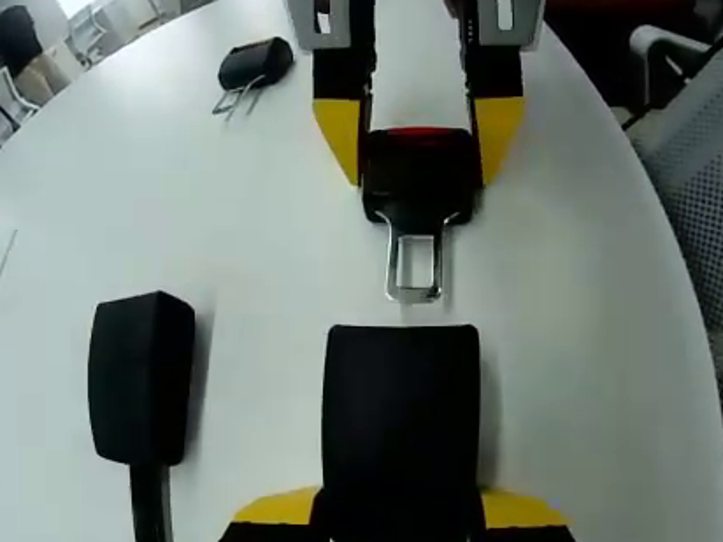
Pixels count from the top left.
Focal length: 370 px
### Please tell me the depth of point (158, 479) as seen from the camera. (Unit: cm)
12.8

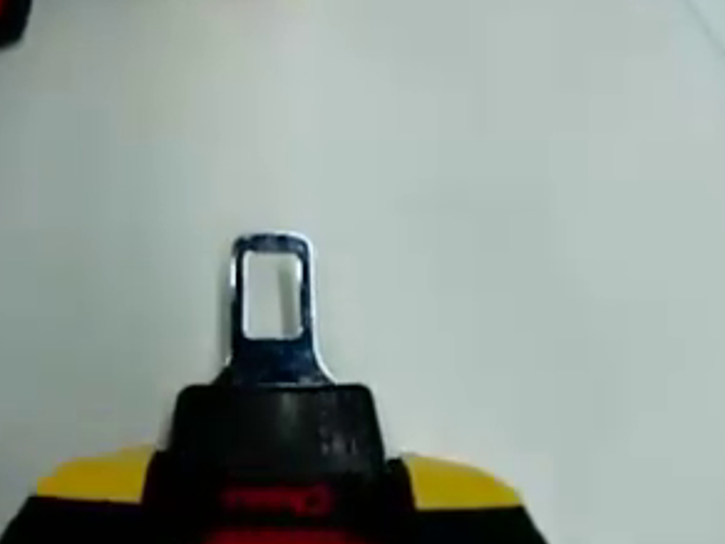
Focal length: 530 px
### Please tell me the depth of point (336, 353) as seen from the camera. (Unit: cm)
15.0

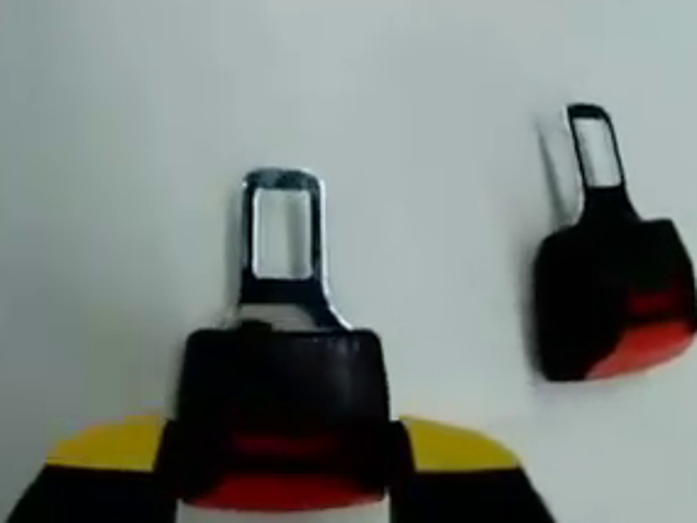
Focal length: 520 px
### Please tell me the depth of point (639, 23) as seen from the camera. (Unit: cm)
18.9

